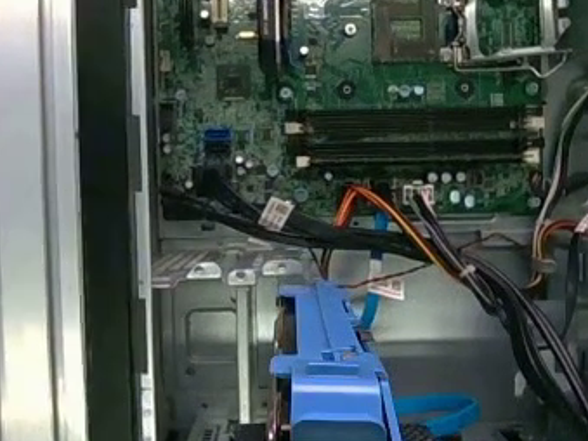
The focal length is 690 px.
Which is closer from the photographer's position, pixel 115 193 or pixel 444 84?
pixel 115 193

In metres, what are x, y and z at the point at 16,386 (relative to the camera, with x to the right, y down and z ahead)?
(-0.187, 0.111, 0.463)

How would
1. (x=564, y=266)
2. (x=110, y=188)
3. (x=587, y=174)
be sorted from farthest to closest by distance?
(x=587, y=174)
(x=564, y=266)
(x=110, y=188)

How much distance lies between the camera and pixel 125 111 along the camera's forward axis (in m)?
0.279

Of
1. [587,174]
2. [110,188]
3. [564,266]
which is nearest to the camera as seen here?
[110,188]

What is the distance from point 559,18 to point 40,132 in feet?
1.107

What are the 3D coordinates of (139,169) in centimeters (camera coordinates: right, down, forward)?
(-6.5, -2.2, 28.8)

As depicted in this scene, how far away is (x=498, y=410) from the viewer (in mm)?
468

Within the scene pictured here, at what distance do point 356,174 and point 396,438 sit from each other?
30.7 cm

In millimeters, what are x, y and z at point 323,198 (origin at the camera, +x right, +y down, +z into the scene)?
(18, -14, 437)

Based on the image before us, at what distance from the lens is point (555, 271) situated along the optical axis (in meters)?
0.418

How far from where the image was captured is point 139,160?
0.943 feet

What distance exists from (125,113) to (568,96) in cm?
30.0

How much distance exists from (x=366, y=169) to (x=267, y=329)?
12.1 cm

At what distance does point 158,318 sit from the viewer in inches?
18.08

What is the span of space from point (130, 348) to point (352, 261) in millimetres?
155

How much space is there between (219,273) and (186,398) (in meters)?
0.188

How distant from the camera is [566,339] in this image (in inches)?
15.24

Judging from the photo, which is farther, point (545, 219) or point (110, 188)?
point (545, 219)

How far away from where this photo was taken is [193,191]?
0.430 meters

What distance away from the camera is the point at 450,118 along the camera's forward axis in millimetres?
434

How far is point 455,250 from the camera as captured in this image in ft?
1.275
